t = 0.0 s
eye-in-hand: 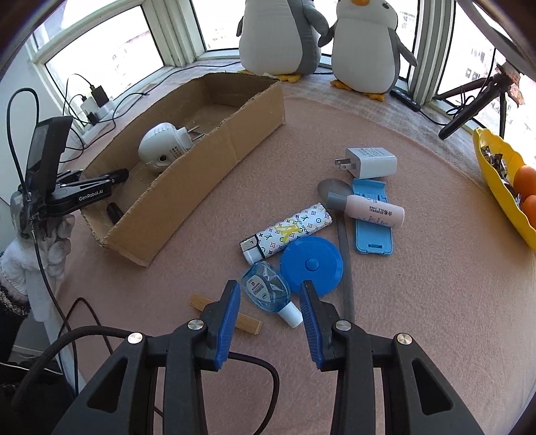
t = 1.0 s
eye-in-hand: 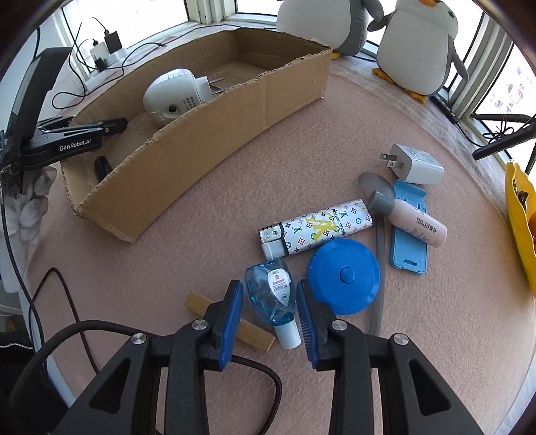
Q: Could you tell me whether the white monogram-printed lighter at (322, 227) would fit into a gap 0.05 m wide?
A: yes
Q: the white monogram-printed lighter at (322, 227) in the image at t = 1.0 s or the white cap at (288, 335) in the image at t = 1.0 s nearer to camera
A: white cap
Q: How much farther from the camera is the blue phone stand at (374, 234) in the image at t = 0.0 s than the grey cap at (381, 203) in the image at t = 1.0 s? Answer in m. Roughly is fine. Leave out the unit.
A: 0.04
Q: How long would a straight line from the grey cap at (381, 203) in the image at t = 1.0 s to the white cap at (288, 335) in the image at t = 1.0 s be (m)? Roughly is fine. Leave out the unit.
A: 0.11
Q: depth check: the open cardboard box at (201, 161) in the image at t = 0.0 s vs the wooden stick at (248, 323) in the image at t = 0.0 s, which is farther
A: open cardboard box
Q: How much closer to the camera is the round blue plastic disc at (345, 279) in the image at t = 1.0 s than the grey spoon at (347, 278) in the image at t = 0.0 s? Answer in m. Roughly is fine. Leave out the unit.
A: 0.04
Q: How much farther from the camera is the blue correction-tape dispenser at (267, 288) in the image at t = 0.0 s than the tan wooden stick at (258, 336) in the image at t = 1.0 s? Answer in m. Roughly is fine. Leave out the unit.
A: 0.03
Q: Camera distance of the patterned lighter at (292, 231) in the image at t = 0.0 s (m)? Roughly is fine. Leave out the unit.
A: 0.17
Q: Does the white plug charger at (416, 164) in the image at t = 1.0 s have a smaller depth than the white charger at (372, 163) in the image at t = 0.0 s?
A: yes
